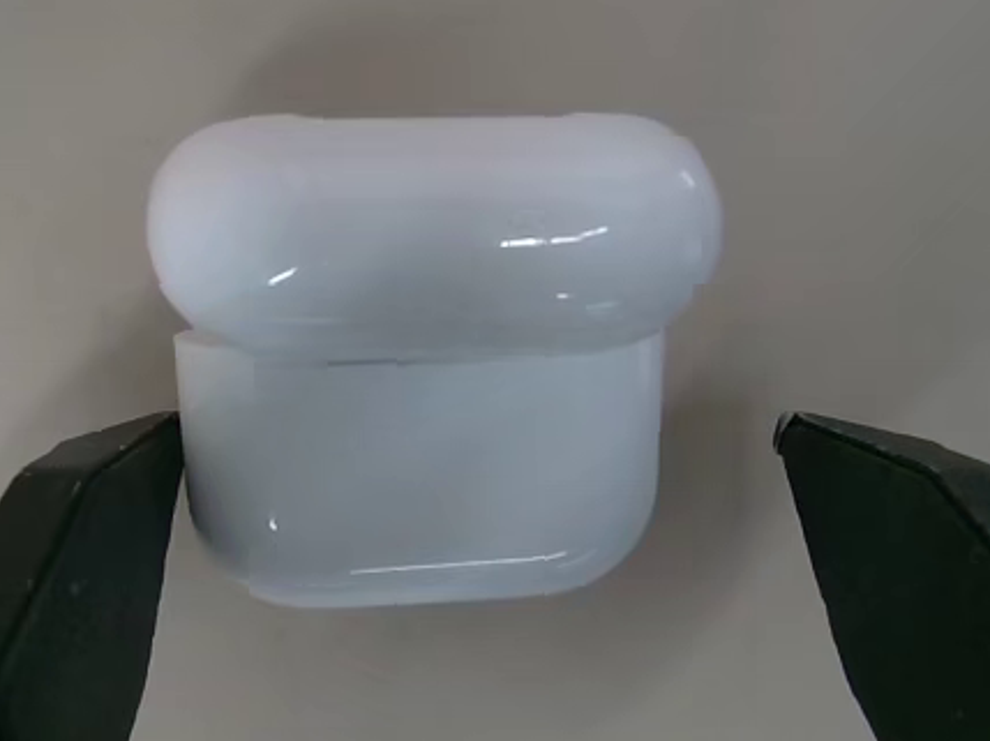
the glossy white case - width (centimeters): 4.6
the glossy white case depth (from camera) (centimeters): 8.1
